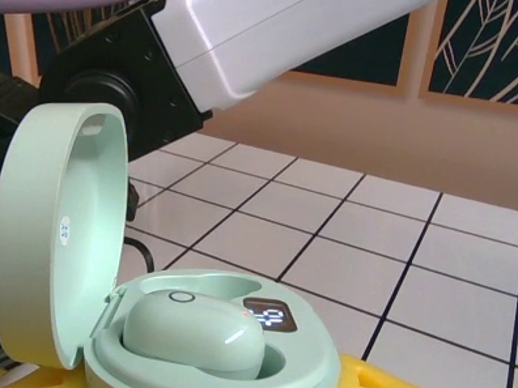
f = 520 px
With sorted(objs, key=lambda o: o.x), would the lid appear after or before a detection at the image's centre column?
Before.
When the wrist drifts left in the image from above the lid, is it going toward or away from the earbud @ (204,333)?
Away from.
